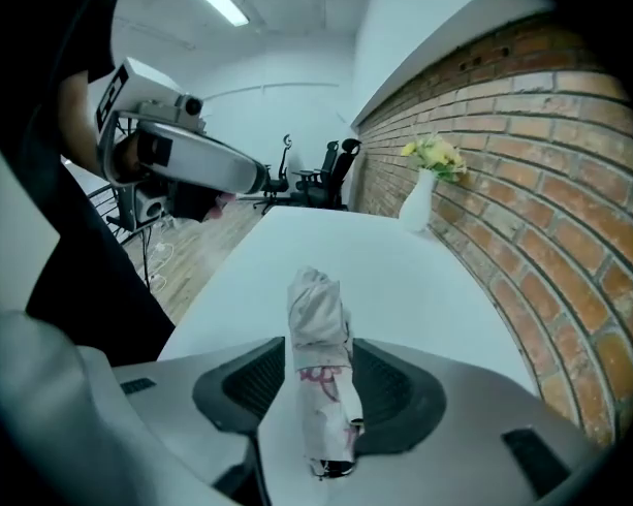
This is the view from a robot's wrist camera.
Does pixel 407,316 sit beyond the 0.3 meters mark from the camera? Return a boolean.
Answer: false
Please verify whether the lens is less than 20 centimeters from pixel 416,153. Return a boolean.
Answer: false
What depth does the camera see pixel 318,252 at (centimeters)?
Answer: 33.8 centimeters
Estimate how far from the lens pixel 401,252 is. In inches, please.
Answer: 14.3 inches
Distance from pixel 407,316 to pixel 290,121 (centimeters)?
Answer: 283.5 centimeters
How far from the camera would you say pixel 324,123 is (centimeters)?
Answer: 199.3 centimeters
